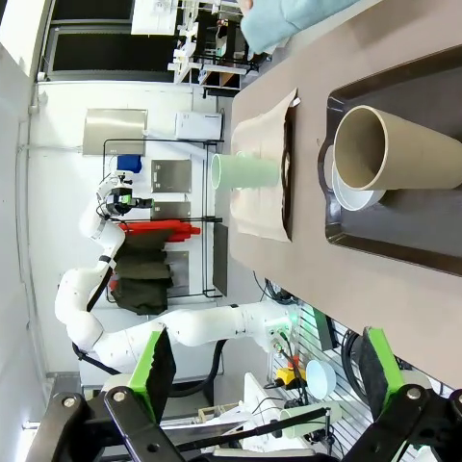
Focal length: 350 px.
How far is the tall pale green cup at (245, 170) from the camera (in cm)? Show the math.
Physical size ≈ 8.2 cm
Opposite edges: (245, 153), (246, 186)
Size in the image = sqrt((246 - 245)^2 + (186 - 153)^2) = 33 px
Distance from the camera = focal length * physical size / size in the image = 350 * 8.2 / 33 = 87.0 cm
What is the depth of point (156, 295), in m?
3.952
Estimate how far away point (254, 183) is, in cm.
86.7
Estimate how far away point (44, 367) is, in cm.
380.7
